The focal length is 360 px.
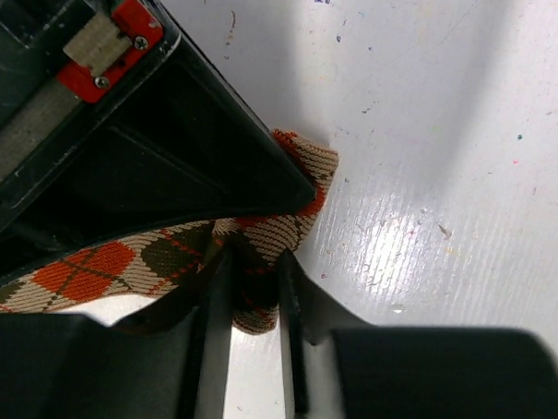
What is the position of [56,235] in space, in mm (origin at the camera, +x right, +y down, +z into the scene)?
(-60, 7, 96)

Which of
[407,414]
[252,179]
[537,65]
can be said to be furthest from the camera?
[537,65]

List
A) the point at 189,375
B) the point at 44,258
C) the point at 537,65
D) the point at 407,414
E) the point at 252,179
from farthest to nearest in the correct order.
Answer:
the point at 537,65 → the point at 252,179 → the point at 44,258 → the point at 189,375 → the point at 407,414

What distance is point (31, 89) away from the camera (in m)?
0.06

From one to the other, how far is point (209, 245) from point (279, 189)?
46 millimetres

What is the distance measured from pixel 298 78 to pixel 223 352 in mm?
109

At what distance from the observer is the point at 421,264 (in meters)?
0.16

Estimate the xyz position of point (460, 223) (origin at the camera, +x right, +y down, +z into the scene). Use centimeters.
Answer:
(7.8, 0.6, 15.6)

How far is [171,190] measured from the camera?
10.8 cm

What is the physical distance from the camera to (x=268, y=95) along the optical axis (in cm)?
15.3

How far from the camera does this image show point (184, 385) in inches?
2.36

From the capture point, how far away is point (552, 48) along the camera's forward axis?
0.14 m

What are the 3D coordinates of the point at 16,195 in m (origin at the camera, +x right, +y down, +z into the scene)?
(-0.056, -0.003, 0.075)

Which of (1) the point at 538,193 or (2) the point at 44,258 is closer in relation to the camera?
(2) the point at 44,258

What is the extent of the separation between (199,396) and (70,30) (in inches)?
2.75

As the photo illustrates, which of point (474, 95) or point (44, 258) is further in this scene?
point (474, 95)

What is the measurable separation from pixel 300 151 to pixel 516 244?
104 mm

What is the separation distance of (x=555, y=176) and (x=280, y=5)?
0.13 metres

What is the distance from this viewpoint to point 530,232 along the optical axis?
0.15m

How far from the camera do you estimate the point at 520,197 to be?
0.15m

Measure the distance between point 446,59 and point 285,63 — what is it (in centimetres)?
6.4

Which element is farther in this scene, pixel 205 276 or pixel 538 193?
pixel 538 193

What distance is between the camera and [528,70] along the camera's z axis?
0.14 meters
